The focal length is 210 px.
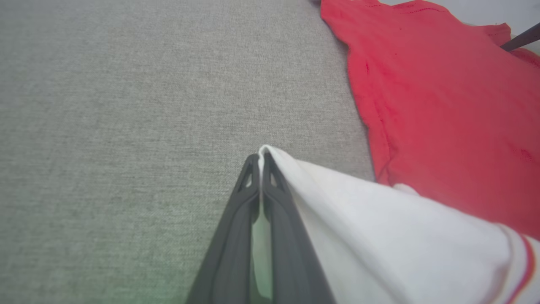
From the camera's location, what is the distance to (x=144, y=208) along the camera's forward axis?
9.6 centimetres

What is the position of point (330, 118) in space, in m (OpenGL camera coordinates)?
(0.041, 0.017, -0.138)

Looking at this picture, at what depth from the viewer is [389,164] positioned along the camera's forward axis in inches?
4.79

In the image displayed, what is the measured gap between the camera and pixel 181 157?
11.1 centimetres

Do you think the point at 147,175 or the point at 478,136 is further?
the point at 478,136

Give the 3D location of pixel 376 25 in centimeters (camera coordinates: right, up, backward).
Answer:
(11.5, 12.7, -21.7)

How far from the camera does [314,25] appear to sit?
0.207m

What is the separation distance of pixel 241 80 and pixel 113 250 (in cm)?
12.1

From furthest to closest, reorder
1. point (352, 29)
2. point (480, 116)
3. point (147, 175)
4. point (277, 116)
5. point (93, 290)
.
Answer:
point (352, 29), point (480, 116), point (277, 116), point (147, 175), point (93, 290)

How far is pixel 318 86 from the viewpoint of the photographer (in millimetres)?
153

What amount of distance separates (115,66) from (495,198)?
0.266 metres

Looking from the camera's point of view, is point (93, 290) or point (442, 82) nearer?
point (93, 290)

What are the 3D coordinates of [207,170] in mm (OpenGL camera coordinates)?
(-33, -14, -109)

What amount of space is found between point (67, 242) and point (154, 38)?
152 mm

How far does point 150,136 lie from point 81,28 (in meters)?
0.140

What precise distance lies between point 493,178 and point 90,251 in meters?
0.229

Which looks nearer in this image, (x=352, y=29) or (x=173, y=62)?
(x=173, y=62)

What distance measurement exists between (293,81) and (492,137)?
6.10 inches

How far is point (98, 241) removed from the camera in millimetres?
87

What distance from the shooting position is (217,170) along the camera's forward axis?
110 mm

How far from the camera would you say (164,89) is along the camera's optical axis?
0.135 m

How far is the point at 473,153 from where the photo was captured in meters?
0.135

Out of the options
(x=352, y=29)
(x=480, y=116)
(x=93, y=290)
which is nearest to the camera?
(x=93, y=290)
